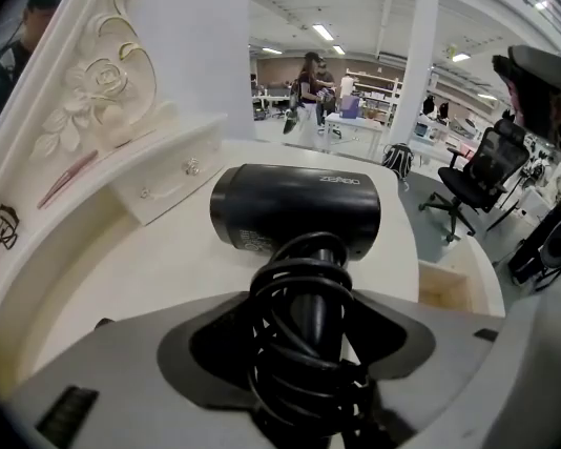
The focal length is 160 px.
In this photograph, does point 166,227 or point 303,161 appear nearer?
point 166,227

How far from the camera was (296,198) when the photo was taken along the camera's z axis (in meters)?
0.107

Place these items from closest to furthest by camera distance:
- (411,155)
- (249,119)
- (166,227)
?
(166,227), (249,119), (411,155)

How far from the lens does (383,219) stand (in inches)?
6.91

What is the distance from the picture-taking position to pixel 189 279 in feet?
0.450

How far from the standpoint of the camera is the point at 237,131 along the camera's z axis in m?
0.459

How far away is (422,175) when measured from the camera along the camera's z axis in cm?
161.3

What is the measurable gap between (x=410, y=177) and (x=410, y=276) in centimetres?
221.5

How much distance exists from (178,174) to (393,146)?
6.736 ft

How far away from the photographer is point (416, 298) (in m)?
0.110

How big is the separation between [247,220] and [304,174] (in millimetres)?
54

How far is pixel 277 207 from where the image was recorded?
0.359 feet

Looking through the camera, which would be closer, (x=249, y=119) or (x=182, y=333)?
(x=182, y=333)

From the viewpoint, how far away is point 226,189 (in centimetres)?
11.5

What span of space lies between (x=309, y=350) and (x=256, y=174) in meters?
0.121

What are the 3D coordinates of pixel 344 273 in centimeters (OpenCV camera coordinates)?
(4.0, 3.2, 9.4)

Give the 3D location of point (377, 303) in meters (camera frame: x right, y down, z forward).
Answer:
(0.055, 0.048, 0.078)

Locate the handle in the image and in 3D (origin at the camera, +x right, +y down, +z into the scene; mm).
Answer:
[303, 330], at (12, 64, 85)
